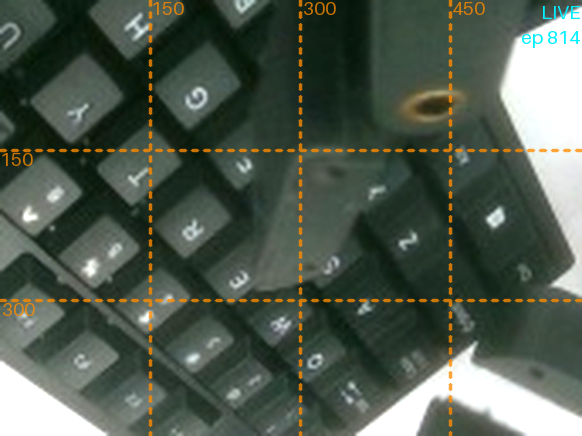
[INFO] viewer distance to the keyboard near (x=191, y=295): 168 millimetres
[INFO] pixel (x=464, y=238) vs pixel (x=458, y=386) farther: pixel (x=458, y=386)
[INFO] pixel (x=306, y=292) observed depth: 185 millimetres
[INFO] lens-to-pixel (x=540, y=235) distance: 210 millimetres
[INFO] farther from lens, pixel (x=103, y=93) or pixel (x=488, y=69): pixel (x=103, y=93)
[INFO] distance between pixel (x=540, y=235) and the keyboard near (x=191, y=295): 100 millimetres
